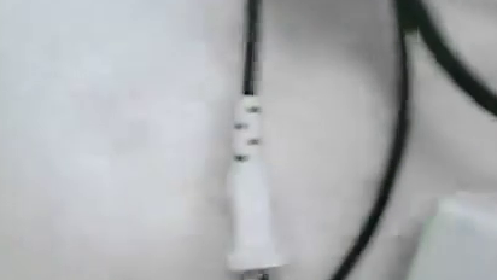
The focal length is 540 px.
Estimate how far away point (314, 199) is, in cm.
13.7
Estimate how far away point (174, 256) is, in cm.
14.3
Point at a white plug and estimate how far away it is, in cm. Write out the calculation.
Position in the image: (255, 248)
Opposite edges: (235, 119), (256, 268)
Size in the image = sqrt((256 - 235)**2 + (268 - 119)**2) = 150 px
Real size ~ 3.9 cm
Distance = focal length * real size / size in the image = 540 * 3.9 / 150 = 14.0 cm
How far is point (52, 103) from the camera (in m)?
0.136
